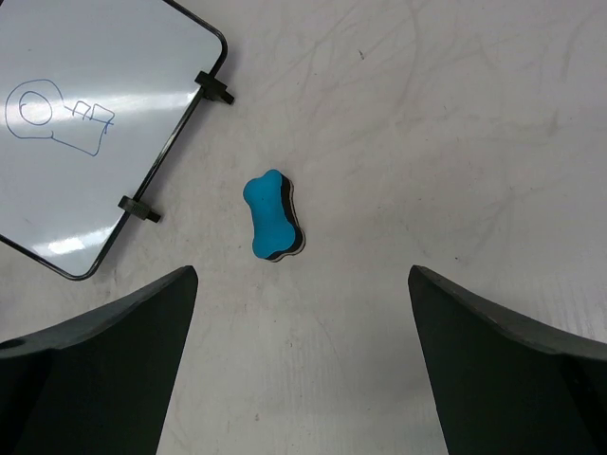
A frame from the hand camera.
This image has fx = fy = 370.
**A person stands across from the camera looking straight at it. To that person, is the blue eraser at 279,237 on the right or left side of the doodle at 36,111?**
left

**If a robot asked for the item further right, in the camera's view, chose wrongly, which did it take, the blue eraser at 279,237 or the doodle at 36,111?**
the doodle

